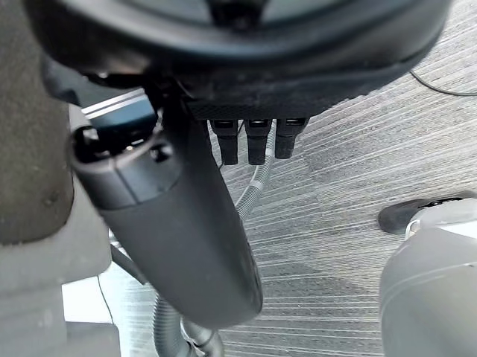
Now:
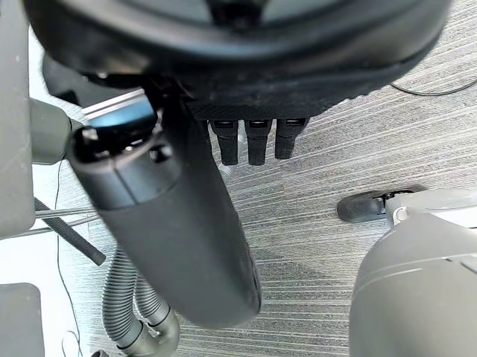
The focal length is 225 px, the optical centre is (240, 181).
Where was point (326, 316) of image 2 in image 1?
[373, 334]
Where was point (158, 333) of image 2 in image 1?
[204, 353]
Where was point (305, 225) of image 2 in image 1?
[343, 238]
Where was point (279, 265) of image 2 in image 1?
[318, 279]
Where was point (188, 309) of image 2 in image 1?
on the gripper
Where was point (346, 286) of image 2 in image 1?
hidden
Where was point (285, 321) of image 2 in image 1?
[327, 339]
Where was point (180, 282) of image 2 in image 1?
on the gripper
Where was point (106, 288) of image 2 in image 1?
[155, 312]
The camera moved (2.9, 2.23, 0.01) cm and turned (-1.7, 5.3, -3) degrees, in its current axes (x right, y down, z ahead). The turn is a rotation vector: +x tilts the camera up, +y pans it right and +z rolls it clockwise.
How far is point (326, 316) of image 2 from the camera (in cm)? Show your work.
In image 1: (373, 334)
Lens distortion: small
With the camera's turn undone = (373, 334) rotated by (1.7, -5.3, 3) degrees = (337, 323)
Disparity in x = 337 − 326 = 11 px
Pixels from centre = 337 − 240 = 97 px
Depth = (focal length × move right − pixels from centre × move ahead) / disparity = (225 × 2.9 − 97 × 0.01) / 11 = (652.5 − 0.97) / 11 = 651.53 / 11 = 59.2 cm
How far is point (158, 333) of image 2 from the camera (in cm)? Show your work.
In image 1: (204, 353)
Lens distortion: small
With the camera's turn undone = (204, 353) rotated by (1.7, -5.3, 3) degrees = (174, 343)
Disparity in x = 174 − 158 = 16 px
Pixels from centre = 174 − 240 = -66 px
Depth = (focal length × move right − pixels from centre × move ahead) / disparity = (225 × 2.9 − (-66) × 0.01) / 16 = (652.5 − (-0.66)) / 16 = 653.16 / 16 = 40.8 cm
